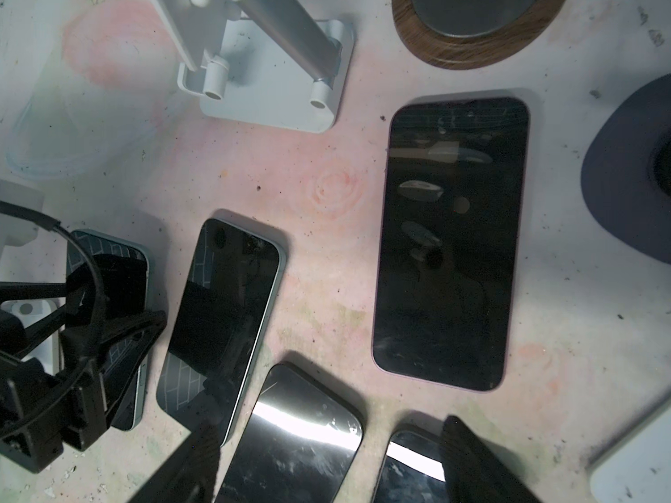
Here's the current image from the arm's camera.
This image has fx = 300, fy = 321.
Work out how long the phone near column 238, row 261 is.
5.8 in.
Give the depth of the phone near column 238, row 261 relative to the camera.
8.4 in.
